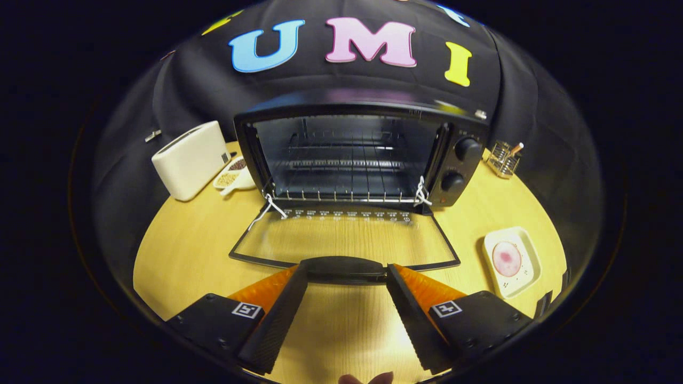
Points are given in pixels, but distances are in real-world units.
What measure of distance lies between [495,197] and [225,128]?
1.049m

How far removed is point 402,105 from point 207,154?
0.449 m

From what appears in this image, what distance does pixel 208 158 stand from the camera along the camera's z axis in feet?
1.101

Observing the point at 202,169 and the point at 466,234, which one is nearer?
the point at 466,234

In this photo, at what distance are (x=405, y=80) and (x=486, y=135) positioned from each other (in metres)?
0.567

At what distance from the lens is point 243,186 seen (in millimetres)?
329

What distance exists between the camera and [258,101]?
54.7 centimetres

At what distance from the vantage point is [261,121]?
0.570ft

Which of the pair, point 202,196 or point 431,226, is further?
point 202,196

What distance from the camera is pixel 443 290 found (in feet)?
0.288

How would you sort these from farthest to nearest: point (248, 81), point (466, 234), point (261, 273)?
point (248, 81)
point (466, 234)
point (261, 273)

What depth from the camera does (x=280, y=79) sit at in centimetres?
48.9

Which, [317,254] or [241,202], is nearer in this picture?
[317,254]

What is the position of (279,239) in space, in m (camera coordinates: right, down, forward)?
(-0.106, 0.074, 0.257)

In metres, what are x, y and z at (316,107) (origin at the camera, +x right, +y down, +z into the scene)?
(-0.031, -0.111, 0.159)

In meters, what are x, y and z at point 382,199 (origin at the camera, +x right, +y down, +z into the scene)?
(0.057, 0.001, 0.271)

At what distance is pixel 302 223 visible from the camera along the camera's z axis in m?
0.280

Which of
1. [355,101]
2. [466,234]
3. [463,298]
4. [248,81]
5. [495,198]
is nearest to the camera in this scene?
[463,298]

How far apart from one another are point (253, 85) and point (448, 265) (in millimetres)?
881

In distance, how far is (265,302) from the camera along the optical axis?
0.262 ft

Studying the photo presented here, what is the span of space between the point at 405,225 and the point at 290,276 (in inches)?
8.43

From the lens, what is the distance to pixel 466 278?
194mm

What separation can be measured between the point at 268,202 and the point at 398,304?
0.247 m
